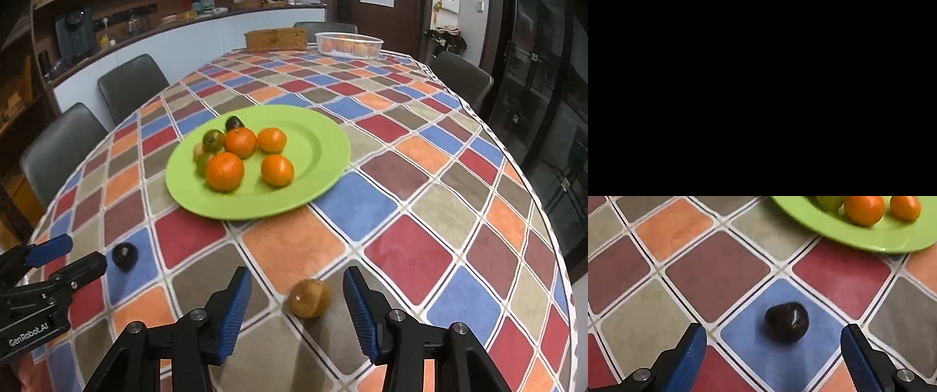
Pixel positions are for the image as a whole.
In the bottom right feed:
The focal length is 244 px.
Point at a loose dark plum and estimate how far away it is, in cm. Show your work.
Location: (786, 321)
Endpoints: (763, 328), (809, 318)
Span in pixels = sqrt((809 - 763)^2 + (328 - 318)^2) = 47 px
Physical span ≈ 3.0 cm
Depth = focal length * physical span / span in pixels = 244 * 3.0 / 47 = 15.6 cm
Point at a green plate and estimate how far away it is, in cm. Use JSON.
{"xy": [915, 237], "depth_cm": 20.0}
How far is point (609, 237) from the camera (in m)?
0.215
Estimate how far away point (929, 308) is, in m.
0.174
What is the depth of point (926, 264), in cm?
20.4
